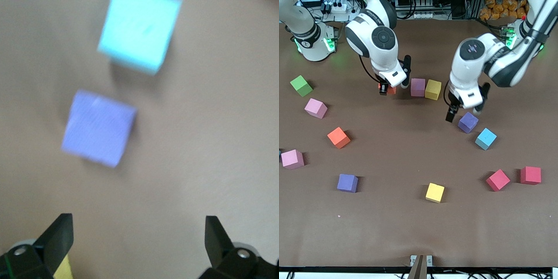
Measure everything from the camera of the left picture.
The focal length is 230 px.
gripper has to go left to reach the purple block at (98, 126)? yes
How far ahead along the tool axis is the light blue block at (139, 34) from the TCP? 5.4cm
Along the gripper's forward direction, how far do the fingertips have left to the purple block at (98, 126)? 6.1cm
